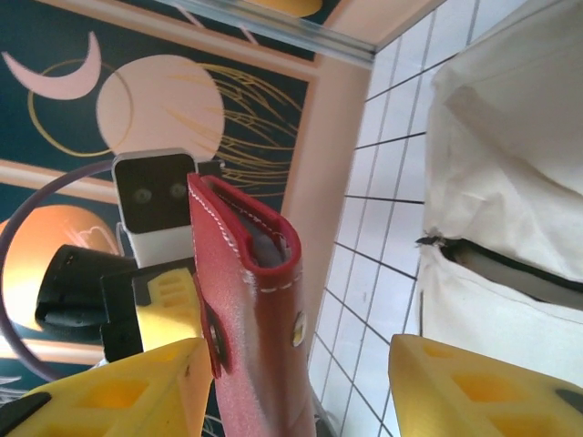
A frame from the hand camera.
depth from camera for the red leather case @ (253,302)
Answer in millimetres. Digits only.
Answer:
68
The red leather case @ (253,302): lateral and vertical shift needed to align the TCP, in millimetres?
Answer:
left 9 and up 28
